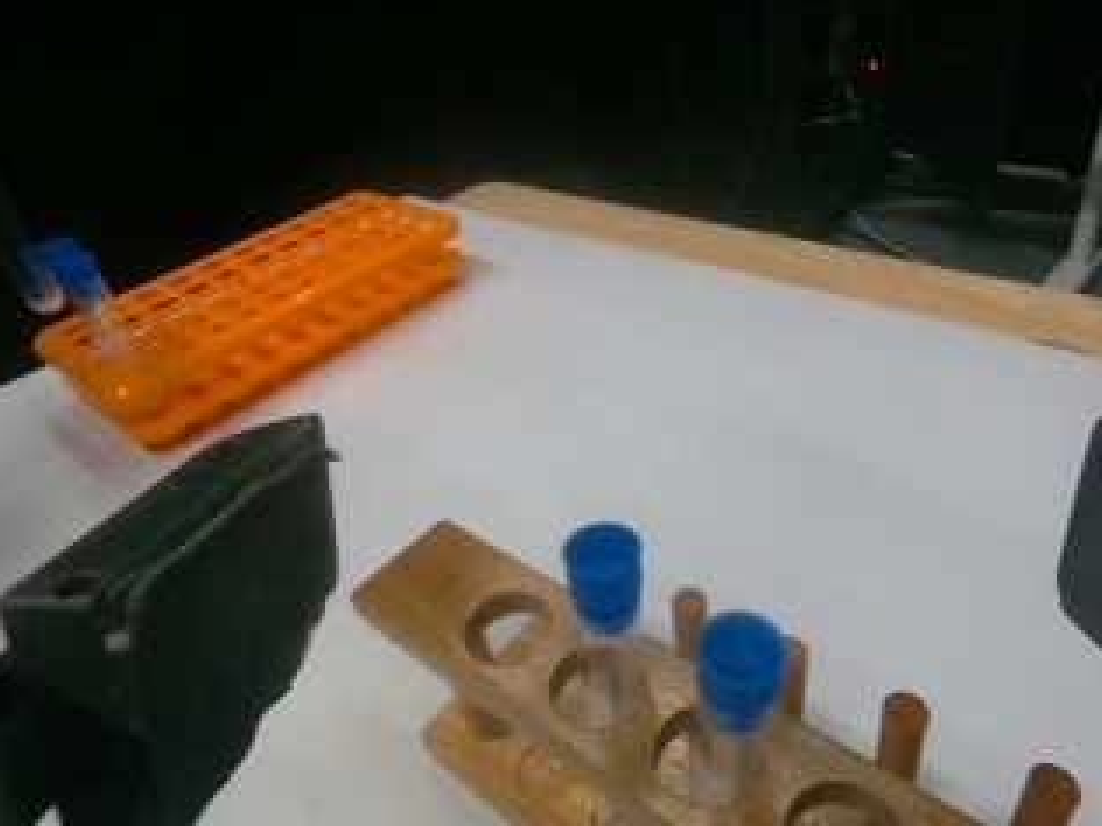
From one end to the other, the orange tube rack at pixel (x=246, y=316) is roughly 237 millimetres.
The longest side of the blue cap at pixel (x=599, y=551) is approximately 22 millimetres.
A straight line from the wooden test-tube rack at pixel (x=442, y=586) to the blue-capped tube at pixel (x=739, y=642) would be 96 millimetres long.
Of the orange tube rack at pixel (x=246, y=316) and the blue-capped tube at pixel (x=739, y=642), the one in front from the camera's view is the blue-capped tube.
A grasp on the blue cap at pixel (x=599, y=551) requires a jaw opening of about 15 millimetres.
